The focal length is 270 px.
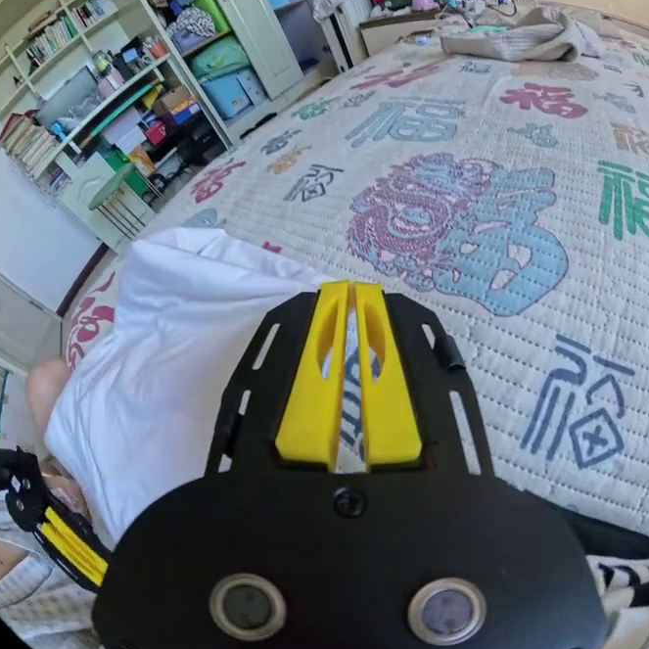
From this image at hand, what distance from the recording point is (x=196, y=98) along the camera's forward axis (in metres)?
1.48

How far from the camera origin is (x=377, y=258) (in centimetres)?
22.6

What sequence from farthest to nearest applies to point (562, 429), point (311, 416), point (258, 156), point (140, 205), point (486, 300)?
point (140, 205) → point (258, 156) → point (486, 300) → point (562, 429) → point (311, 416)

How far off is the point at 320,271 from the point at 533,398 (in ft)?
0.65

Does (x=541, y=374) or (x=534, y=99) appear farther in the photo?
(x=534, y=99)

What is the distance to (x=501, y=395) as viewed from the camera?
143mm

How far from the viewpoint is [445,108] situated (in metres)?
0.30

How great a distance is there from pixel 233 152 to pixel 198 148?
1.66m

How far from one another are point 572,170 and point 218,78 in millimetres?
2486

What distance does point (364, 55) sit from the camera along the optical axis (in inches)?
48.93

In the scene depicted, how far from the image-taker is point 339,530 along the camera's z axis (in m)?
0.04

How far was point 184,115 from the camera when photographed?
1.49 metres

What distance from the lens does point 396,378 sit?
0.08 m

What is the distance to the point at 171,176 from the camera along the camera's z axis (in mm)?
2144

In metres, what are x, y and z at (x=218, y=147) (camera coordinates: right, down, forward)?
(-0.865, -1.343, 1.783)

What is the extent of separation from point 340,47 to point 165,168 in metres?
1.82

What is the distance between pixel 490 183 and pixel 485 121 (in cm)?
14.5

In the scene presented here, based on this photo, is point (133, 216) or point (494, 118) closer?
point (494, 118)

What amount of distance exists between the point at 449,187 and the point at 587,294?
0.535 ft

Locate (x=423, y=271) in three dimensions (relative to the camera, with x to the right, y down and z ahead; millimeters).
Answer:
(77, -40, 202)

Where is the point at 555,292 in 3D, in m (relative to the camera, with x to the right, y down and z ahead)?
(0.160, -0.018, 0.148)

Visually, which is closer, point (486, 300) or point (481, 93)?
point (486, 300)

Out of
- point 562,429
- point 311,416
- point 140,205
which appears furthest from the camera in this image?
point 140,205
